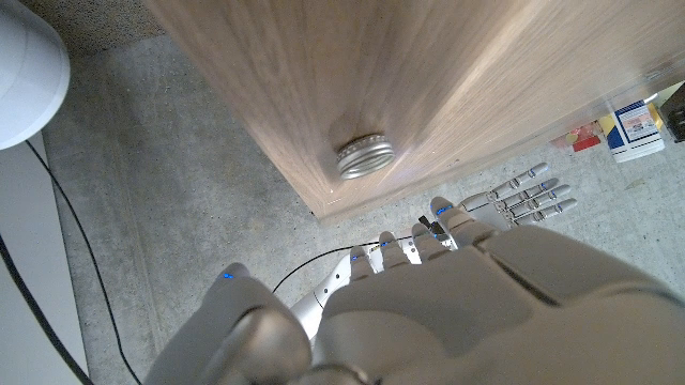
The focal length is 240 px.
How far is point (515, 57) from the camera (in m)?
0.12
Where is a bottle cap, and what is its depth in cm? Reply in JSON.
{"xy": [365, 157], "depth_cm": 14.2}
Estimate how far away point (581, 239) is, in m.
0.90
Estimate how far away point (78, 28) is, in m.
0.80
